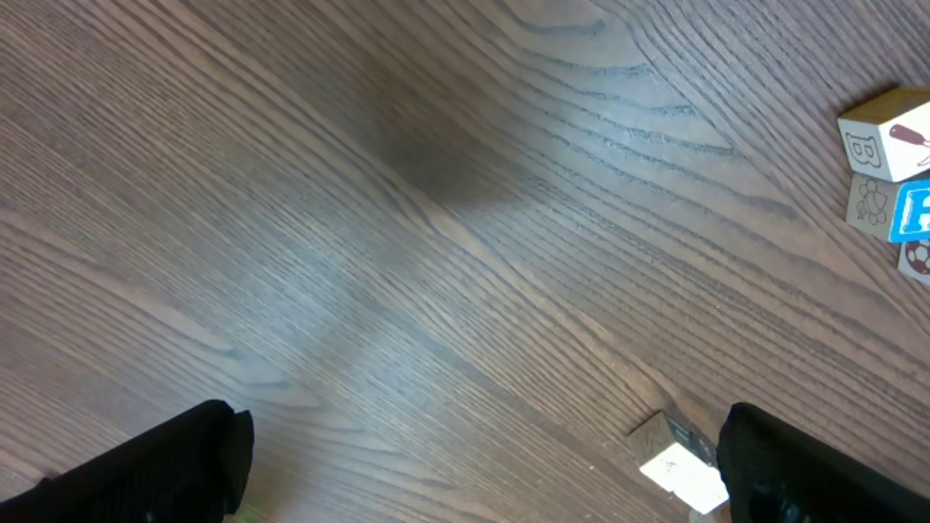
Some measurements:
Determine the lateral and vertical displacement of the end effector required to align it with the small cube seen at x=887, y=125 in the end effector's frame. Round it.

Right: 19 cm, up: 4 cm

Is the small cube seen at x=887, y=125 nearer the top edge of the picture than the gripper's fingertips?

Yes

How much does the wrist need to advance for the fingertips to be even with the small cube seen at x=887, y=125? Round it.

14 cm

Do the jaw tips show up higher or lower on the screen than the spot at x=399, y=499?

Higher

